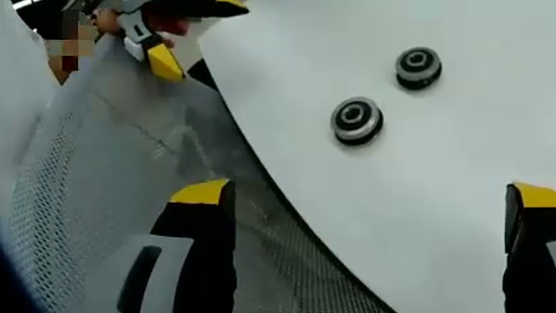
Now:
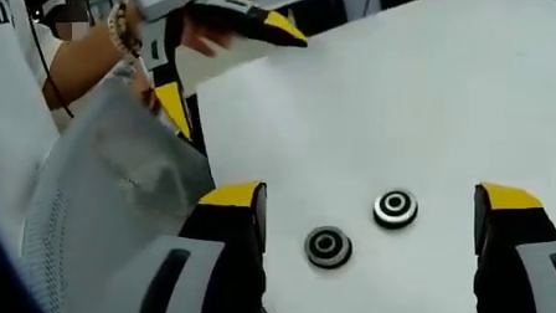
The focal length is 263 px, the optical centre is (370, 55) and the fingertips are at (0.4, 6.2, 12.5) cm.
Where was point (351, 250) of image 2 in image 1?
[381, 117]
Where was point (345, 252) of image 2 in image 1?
[374, 121]
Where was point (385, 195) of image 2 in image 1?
[405, 55]
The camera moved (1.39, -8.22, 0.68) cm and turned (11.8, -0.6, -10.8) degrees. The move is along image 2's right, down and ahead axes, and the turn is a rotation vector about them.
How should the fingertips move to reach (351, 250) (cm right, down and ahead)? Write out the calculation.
Same point in image 1: (381, 117)
Lens distortion: too large to triangulate
Depth by eye ~ 19.4 cm
Right of the camera ~ -1.7 cm
Down from the camera ~ 18.0 cm
Offset = (right, down, depth) - fingertips = (-1.7, 18.0, 19.4) - (0.4, 6.2, 12.5) = (-2.1, 11.8, 6.9) cm
Between the fingers? no
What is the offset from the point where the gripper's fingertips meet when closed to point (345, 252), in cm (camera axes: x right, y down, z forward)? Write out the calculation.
Same point in image 1: (374, 121)
Lens distortion: too large to triangulate
Depth by eye ~ 18.1 cm
Right of the camera ~ -2.2 cm
Down from the camera ~ 17.1 cm
Offset = (right, down, depth) - fingertips = (-2.2, 17.1, 18.1) - (0.4, 6.2, 12.5) = (-2.6, 10.9, 5.6) cm
Between the fingers? no
